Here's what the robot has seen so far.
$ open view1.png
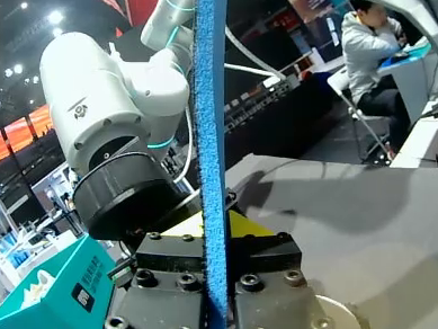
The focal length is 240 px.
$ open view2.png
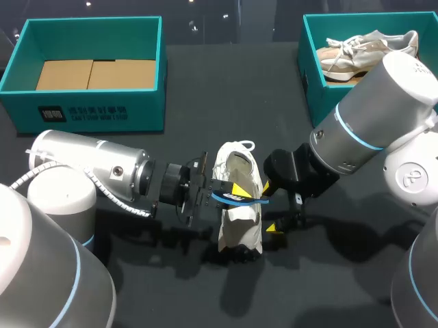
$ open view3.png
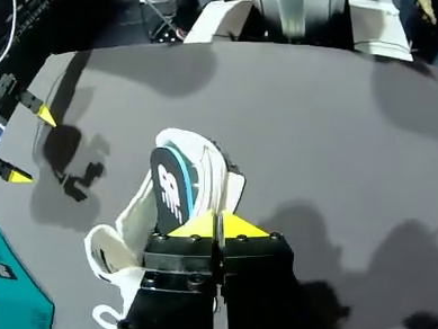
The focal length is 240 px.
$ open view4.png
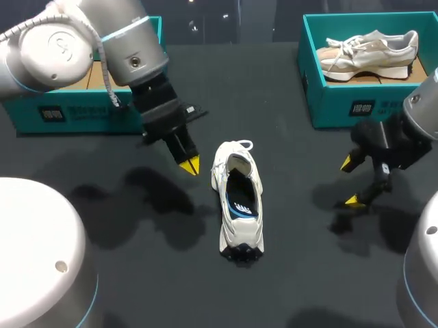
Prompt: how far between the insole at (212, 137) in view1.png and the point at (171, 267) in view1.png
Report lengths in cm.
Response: My estimate is 4.9 cm.

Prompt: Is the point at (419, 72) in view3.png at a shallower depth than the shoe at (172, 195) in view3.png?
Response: No.

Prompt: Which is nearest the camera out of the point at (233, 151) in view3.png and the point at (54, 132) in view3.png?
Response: The point at (233, 151) in view3.png is nearer.

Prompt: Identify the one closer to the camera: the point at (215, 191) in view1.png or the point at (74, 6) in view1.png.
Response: It's the point at (215, 191) in view1.png.

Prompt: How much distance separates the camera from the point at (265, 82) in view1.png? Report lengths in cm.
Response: 256.6 cm or so.

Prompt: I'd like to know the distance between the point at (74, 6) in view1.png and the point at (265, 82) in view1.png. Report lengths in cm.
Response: About 416.5 cm apart.

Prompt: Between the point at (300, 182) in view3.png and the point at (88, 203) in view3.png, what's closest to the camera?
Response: The point at (300, 182) in view3.png is nearer the lens.

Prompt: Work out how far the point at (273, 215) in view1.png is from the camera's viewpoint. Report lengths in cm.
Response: It's 46.5 cm away.

